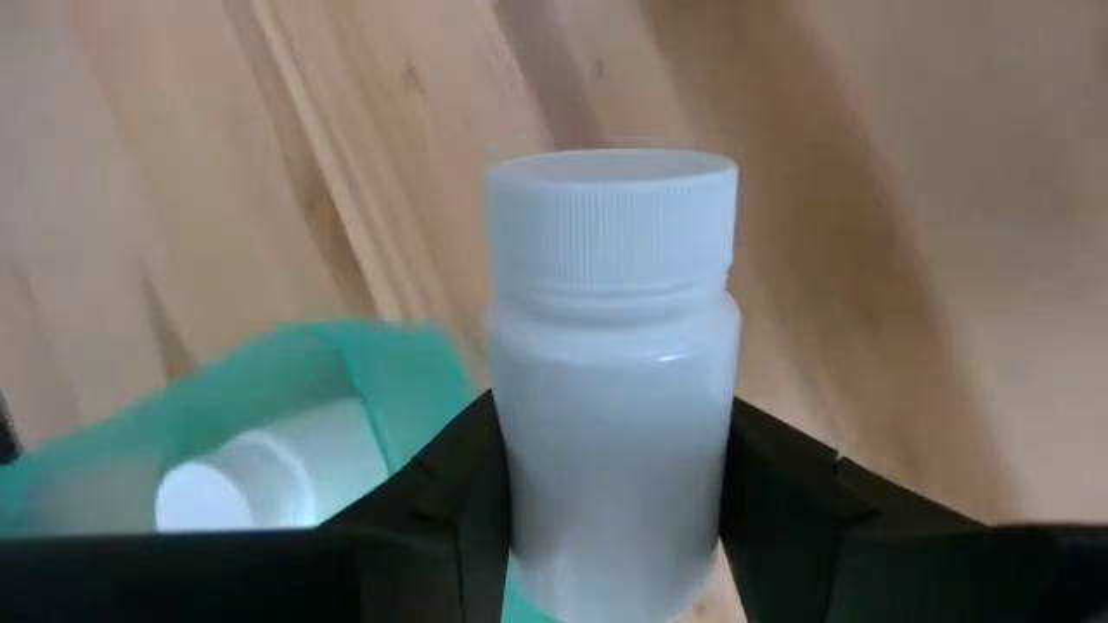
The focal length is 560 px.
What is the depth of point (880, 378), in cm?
17.0
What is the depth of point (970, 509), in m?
0.166
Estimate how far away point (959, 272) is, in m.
0.161
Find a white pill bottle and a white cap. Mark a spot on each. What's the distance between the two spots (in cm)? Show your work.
White pill bottle: pixel (613, 312), depth ≈ 7.1 cm
White cap: pixel (610, 218), depth ≈ 6.6 cm
Offset in the image plane ≈ 1.1 cm
Depth offset = 7.1 - 6.6 = 0.5 cm
Distance = √(offset in the image plane² + depth offset²) = √(1.1² + 0.5²) = 1.2 cm
